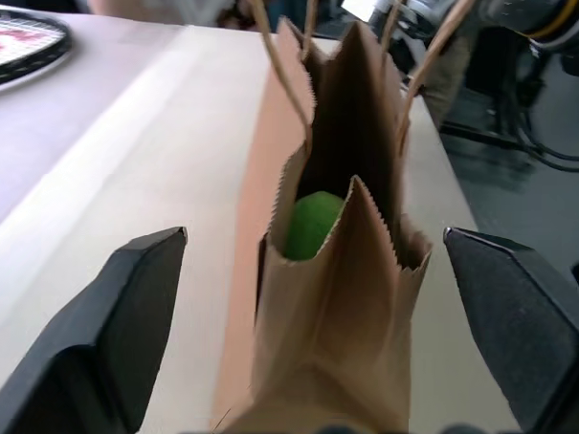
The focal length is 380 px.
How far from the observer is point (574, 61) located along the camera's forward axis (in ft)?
1.239

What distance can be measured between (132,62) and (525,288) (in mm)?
547

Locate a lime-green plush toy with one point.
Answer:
[311,223]

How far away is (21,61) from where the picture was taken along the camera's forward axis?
44.0 cm

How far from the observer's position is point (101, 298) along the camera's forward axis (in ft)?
0.212

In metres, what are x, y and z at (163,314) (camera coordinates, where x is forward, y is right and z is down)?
(0.084, -0.028, 0.022)

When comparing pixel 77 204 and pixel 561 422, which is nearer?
pixel 561 422

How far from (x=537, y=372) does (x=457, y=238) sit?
3.9 cm

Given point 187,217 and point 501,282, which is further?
point 187,217

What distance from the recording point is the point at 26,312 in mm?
219

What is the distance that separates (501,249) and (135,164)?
0.321 m

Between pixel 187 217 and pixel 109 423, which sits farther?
pixel 187 217

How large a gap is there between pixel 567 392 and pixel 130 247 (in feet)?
0.279

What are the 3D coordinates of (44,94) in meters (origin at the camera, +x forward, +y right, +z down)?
(0.415, -0.273, -0.137)

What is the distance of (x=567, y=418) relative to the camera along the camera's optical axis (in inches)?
2.46

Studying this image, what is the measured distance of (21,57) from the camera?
44.4 cm

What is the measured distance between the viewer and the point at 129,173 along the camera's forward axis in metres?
0.328

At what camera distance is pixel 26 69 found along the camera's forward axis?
0.439m
